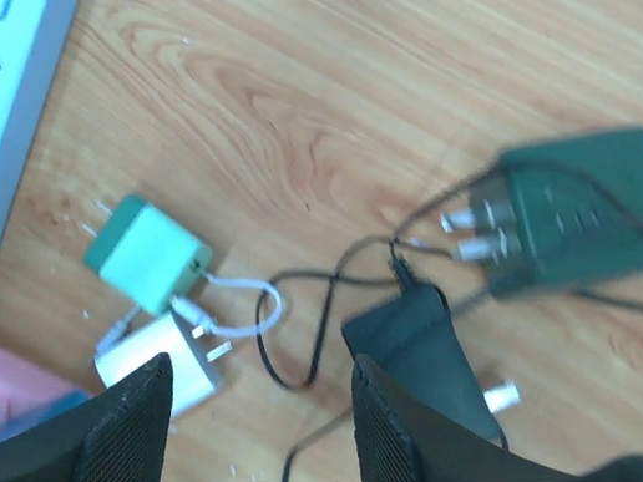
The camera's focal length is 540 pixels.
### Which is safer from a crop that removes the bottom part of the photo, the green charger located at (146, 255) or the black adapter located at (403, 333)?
the green charger

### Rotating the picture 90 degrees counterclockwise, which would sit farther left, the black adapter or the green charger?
the green charger

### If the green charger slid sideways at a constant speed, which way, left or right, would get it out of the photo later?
right

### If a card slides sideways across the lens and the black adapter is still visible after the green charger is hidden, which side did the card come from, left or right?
left

